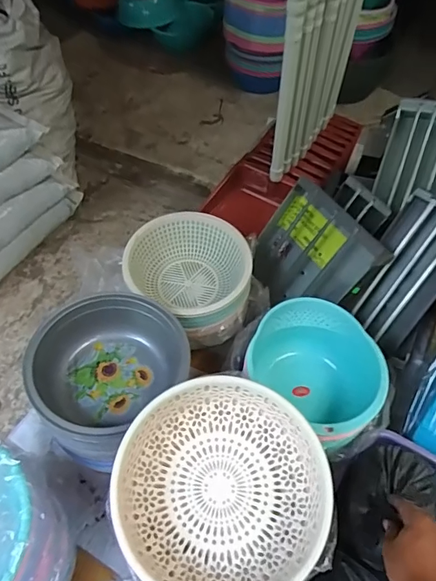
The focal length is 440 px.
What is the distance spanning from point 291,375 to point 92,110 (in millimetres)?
1716

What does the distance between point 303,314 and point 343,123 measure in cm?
71.2

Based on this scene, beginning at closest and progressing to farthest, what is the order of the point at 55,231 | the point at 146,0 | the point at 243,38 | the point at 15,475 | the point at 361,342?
the point at 15,475, the point at 361,342, the point at 55,231, the point at 243,38, the point at 146,0

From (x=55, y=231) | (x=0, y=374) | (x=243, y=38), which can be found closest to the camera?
(x=0, y=374)

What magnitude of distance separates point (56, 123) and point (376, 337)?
4.335 feet

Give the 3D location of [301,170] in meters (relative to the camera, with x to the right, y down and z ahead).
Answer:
(0.219, -0.313, 1.157)

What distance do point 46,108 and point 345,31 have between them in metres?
1.01

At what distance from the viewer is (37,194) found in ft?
4.58

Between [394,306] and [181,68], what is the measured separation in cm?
180.2

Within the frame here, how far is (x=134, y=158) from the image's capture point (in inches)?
74.50

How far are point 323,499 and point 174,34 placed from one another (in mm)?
2214

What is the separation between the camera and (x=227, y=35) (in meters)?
1.80

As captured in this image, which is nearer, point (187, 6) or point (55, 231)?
point (55, 231)

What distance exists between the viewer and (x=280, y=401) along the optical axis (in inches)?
22.47

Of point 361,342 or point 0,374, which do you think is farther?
point 0,374

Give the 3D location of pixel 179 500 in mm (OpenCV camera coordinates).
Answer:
(-51, 276, 574)

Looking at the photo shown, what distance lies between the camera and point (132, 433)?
53.9 centimetres

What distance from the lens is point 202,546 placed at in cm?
55.0

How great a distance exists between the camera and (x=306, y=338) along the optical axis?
80.5 centimetres

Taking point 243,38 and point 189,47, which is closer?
point 243,38

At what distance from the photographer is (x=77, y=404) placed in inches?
27.31

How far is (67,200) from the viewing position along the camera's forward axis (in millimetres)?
1532

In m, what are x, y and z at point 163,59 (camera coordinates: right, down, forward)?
(-0.267, -1.134, 2.154)
